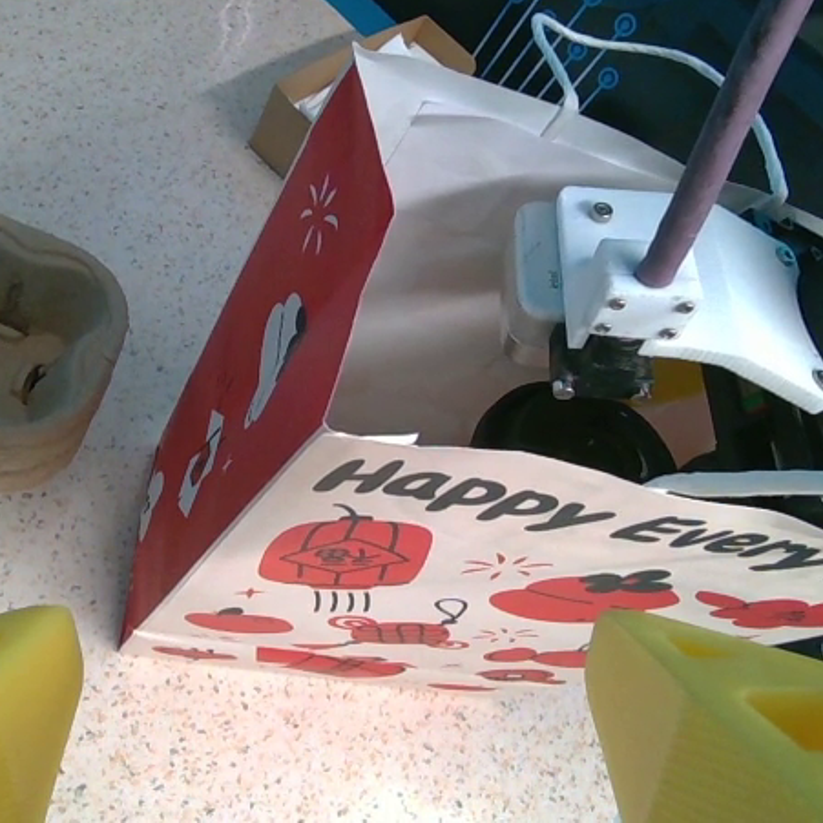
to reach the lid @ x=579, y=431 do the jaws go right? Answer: yes
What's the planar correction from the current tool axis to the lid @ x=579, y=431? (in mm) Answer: right by 94mm; down by 68mm
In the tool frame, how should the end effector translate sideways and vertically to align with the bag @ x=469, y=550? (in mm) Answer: right by 34mm; down by 46mm
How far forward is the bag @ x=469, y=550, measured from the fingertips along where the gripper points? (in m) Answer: 0.074m
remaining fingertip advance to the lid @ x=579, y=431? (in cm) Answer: 17.0cm
